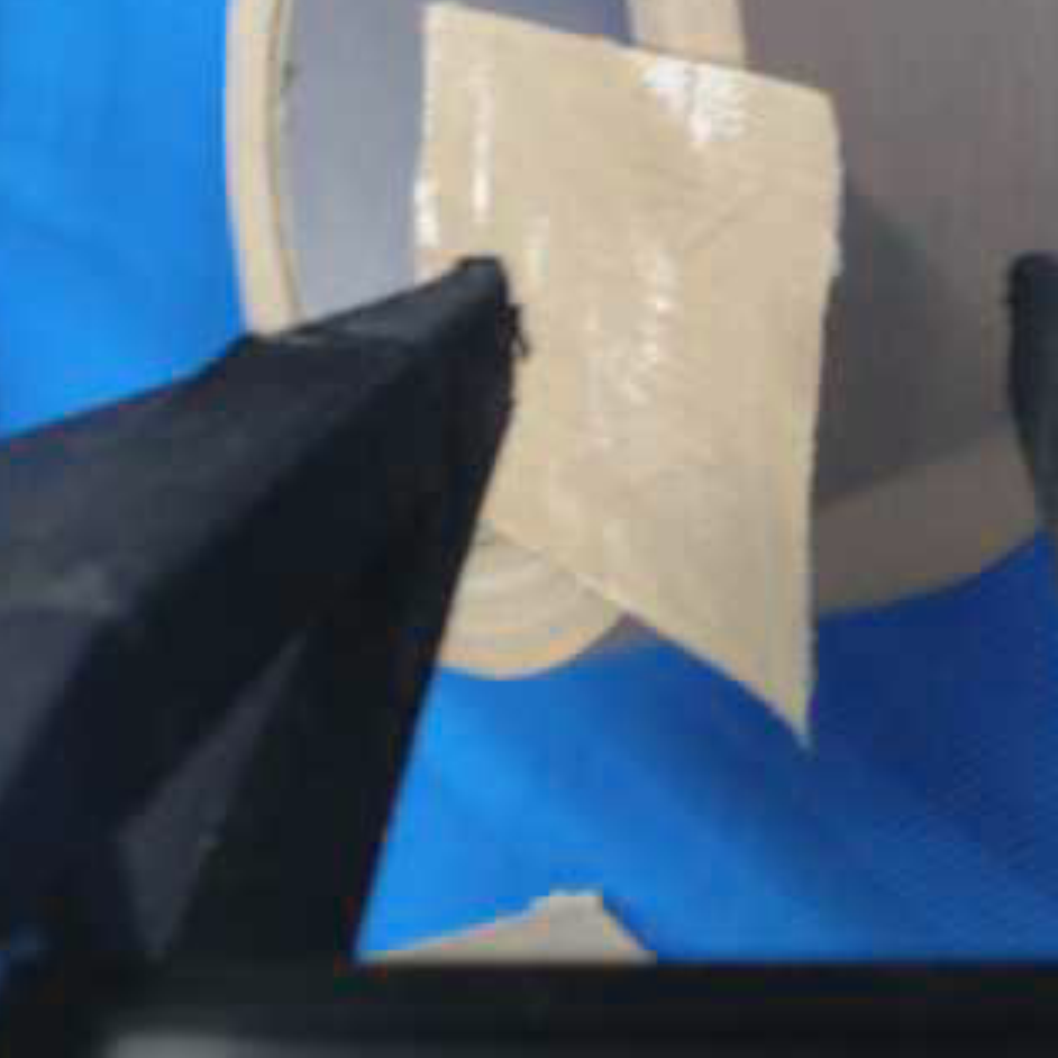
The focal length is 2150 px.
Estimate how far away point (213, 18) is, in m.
0.36
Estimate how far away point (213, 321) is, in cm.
36.1
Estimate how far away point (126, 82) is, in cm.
39.2
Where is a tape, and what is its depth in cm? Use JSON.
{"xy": [648, 331], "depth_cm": 16.3}
